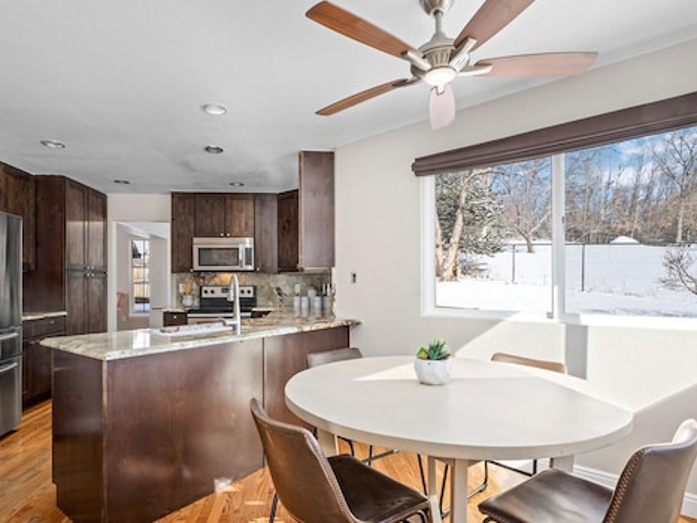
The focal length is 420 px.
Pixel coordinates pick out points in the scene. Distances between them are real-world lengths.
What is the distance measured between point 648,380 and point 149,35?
3029mm

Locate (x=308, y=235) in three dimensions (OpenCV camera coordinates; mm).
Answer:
(-368, -228, 3730)

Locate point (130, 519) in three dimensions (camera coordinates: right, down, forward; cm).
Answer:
(-103, 121, 188)

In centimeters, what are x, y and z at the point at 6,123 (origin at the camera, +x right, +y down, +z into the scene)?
(-247, -99, 297)

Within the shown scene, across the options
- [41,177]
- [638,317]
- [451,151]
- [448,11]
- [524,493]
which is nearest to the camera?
[524,493]

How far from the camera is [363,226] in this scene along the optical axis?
3523 mm

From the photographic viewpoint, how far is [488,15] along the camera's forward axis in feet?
4.43

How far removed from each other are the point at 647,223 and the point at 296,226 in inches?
141

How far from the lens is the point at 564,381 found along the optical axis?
171 centimetres

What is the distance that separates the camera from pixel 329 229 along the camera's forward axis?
3790 millimetres

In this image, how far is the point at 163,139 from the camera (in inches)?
134

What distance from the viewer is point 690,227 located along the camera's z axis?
7.33ft

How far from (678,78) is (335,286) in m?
2.60

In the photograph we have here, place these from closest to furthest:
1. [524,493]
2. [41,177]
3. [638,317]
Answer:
[524,493] → [638,317] → [41,177]

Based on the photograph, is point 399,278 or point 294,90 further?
point 399,278

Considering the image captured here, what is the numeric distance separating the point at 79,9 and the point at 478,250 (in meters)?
2.59

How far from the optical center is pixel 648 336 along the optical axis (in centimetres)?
223

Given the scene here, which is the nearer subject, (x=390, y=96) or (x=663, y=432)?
(x=663, y=432)

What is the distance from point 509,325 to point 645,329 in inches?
27.8

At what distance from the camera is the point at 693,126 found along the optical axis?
2136mm

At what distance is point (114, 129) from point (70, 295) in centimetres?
218

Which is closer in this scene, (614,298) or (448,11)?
(448,11)

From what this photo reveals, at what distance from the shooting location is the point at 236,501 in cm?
220
